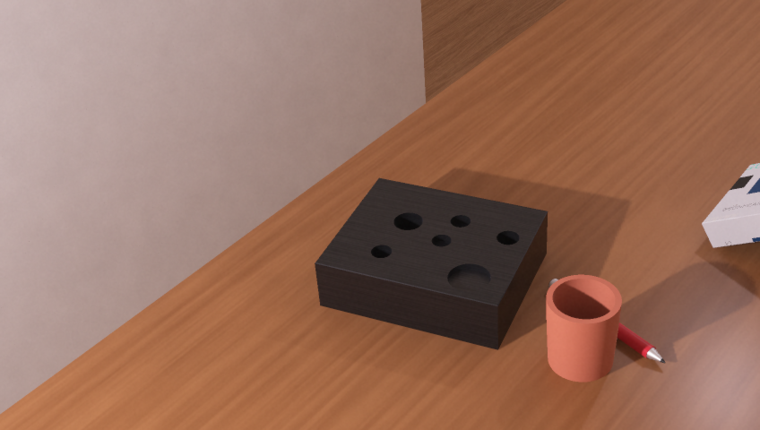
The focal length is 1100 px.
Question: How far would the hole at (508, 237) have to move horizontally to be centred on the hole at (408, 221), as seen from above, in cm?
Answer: 7.1

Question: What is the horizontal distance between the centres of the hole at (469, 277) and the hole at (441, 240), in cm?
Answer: 4.3

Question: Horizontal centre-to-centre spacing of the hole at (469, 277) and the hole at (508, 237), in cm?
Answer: 4.9

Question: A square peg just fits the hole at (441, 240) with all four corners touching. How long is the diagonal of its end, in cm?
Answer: 1.3

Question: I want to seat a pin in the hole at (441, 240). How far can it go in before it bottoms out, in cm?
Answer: 0.5

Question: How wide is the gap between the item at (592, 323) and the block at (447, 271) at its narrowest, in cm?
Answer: 2.9

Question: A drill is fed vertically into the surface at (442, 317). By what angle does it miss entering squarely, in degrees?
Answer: 90

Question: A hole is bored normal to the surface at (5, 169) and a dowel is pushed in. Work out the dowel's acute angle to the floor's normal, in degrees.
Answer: 90

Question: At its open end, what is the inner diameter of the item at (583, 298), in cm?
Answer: 3.8

